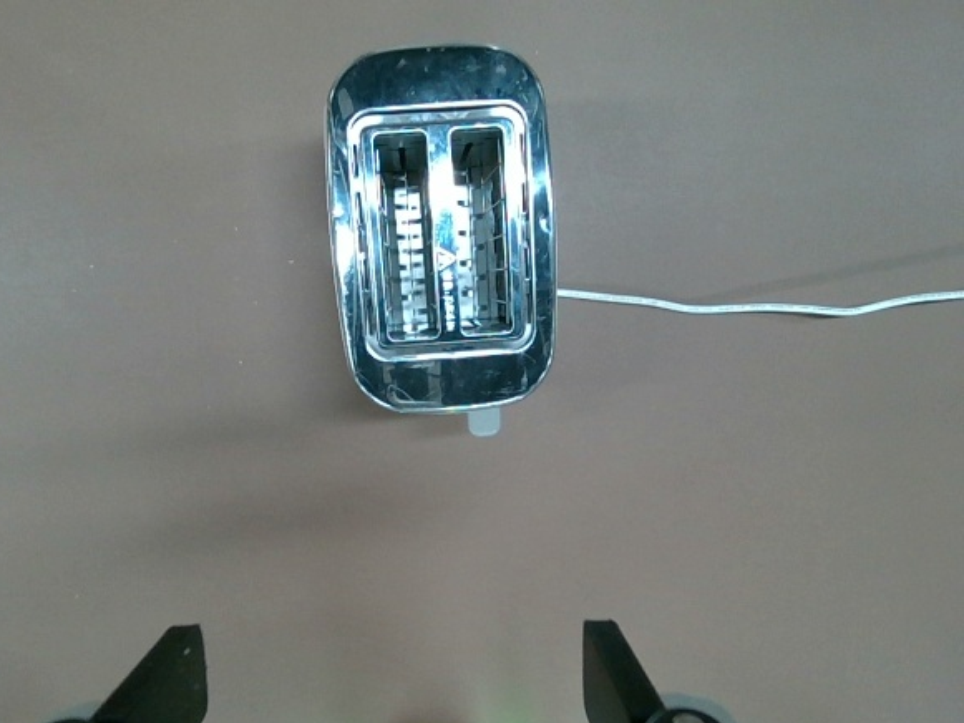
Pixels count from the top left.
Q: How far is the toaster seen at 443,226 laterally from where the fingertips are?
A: right: 1.8 cm
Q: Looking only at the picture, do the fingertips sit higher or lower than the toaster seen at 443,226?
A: lower
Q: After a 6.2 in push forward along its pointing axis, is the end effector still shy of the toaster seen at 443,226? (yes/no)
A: yes
